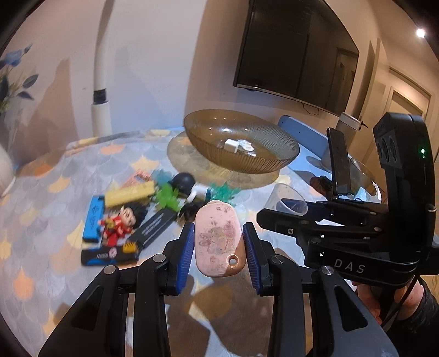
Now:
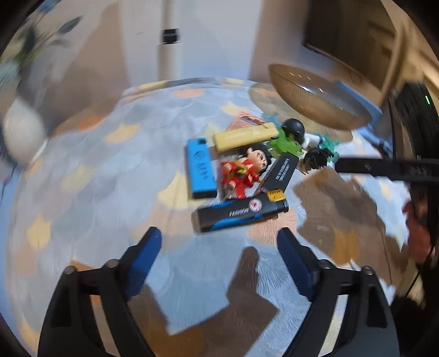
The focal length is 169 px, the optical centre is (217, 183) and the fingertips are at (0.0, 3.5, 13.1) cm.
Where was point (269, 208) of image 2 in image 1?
[122, 257]
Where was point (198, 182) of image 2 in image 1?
[87, 230]
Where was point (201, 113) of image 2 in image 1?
[111, 171]
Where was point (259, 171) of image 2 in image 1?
[127, 226]
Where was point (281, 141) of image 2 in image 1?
[164, 196]
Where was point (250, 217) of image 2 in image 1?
[109, 261]
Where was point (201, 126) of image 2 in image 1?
[107, 183]
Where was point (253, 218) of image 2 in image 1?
[111, 262]
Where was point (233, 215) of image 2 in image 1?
[98, 258]
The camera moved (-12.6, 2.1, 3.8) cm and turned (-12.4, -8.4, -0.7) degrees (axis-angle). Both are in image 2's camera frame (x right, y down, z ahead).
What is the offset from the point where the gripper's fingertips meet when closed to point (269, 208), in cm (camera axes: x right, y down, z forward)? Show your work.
In image 1: (122, 257)
Lens distortion: too large to triangulate
Estimated depth ≈ 14.0 cm
Right of the camera ≈ 4.5 cm
Down from the camera ≈ 2.1 cm
Offset = (right, down, depth) - fingertips = (4.5, 2.1, 14.0) - (0.0, 3.5, 13.1) = (4.5, -1.4, 0.9) cm
Between the fingers? maybe
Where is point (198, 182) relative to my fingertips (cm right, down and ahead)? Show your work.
In image 1: (87, 230)
Lens distortion: too large to triangulate
Estimated depth ≈ 16.1 cm
Right of the camera = (x - centre x) * depth / focal length = (198 - 217) * 16.1 / 169 = -1.8 cm
Down from the camera = (y - centre y) * depth / focal length = (182 - 183) * 16.1 / 169 = -0.1 cm
Offset = (right, down, depth) - fingertips = (-1.8, -0.1, 16.1) - (0.0, 3.5, 13.1) = (-1.8, -3.6, 3.0) cm
Between the fingers? no
